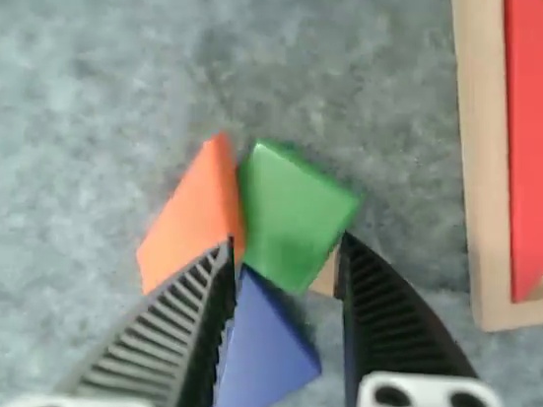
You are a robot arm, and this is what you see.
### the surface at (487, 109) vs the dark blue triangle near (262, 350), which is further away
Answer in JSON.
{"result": "dark blue triangle near (262, 350)"}

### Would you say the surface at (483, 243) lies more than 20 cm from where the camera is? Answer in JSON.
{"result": false}

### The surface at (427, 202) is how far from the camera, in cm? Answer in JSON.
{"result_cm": 14.2}

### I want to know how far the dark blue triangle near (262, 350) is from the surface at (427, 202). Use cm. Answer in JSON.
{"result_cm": 7.2}

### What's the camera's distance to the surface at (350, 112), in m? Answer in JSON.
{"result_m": 0.134}

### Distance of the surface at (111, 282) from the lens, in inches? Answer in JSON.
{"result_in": 5.9}

